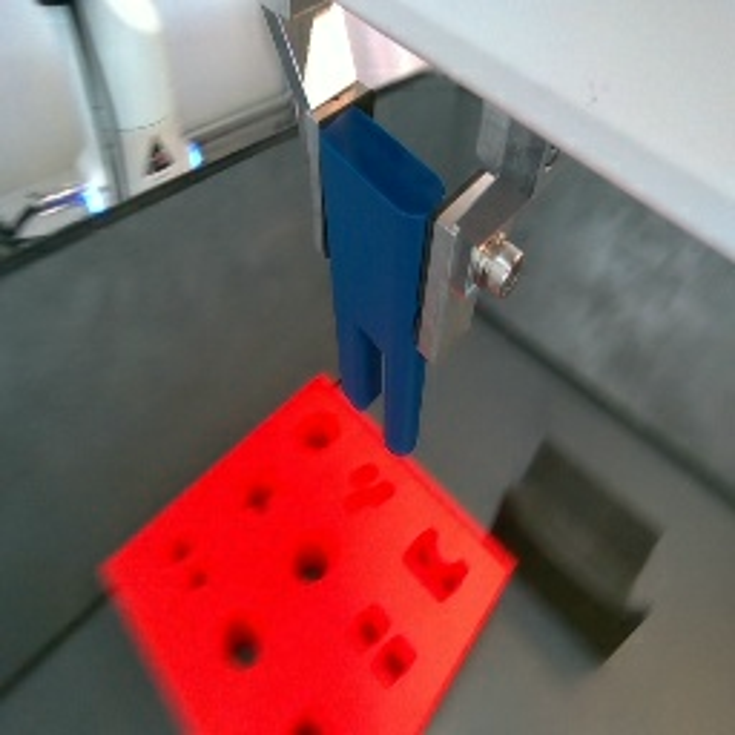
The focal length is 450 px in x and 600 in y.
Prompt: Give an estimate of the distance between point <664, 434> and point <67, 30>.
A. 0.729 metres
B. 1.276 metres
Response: A

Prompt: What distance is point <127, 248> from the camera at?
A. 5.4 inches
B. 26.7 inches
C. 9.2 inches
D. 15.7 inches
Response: D

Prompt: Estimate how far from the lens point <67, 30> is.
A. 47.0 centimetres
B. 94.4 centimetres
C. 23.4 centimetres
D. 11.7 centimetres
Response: A

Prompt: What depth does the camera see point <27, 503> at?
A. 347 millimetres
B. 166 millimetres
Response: A

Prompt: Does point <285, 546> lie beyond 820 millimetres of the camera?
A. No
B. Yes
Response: A

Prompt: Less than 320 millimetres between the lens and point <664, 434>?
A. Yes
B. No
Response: B

